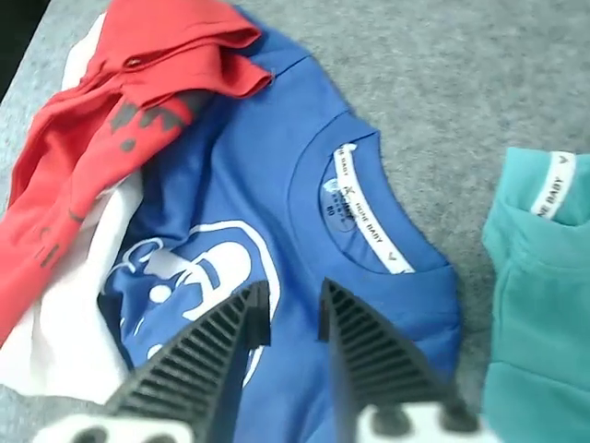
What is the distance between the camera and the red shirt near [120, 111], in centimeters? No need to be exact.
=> The red shirt near [120, 111] sits about 26 centimeters away.
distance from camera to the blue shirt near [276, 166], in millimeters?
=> 271 millimeters, roughly.
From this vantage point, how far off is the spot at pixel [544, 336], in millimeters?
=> It's 187 millimeters away.
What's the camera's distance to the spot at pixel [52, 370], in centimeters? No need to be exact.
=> Close to 26 centimeters.
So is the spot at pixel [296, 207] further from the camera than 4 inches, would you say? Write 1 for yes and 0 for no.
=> 1
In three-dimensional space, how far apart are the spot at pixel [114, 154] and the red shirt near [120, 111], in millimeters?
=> Best guess: 36 millimeters.
